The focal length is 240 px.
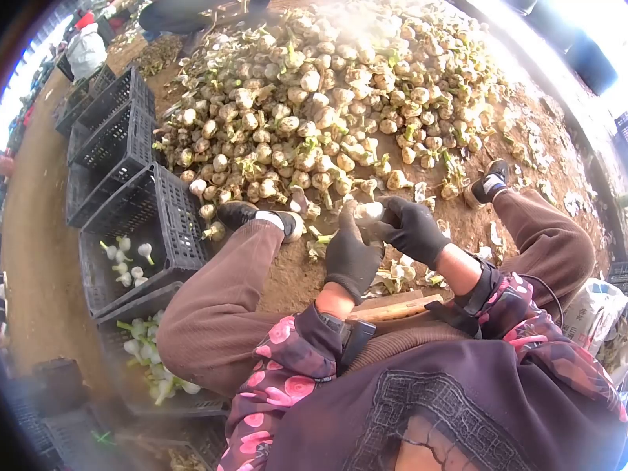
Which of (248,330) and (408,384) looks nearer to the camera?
(408,384)

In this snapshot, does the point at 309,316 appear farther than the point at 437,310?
No

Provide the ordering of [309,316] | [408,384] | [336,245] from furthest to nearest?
[336,245] → [309,316] → [408,384]

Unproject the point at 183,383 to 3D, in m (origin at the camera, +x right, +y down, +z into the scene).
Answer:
(-0.385, 0.410, 0.519)

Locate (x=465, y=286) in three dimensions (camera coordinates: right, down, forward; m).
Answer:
(0.216, 0.074, 0.294)

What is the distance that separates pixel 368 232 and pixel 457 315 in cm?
19.6

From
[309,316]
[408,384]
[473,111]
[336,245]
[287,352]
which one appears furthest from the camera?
[473,111]

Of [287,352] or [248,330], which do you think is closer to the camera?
[287,352]

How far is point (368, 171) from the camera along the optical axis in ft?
2.23

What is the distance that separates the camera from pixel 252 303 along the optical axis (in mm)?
438

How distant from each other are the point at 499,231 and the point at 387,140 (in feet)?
1.54

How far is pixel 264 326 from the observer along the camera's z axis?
37.4cm

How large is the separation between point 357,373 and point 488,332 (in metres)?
0.21

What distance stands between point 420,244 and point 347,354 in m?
0.19

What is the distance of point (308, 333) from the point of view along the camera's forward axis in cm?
28.7

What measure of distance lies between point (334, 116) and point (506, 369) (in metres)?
0.65

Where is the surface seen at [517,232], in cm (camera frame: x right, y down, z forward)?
(48.2, -1.1, 42.6)

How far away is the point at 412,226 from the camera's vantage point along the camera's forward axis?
12.75 inches

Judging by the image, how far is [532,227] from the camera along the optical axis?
37.3cm

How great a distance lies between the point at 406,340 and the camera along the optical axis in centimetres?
29.2

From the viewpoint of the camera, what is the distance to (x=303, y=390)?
274 mm

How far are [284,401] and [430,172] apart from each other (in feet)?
2.28

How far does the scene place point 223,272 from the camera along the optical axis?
41.2cm
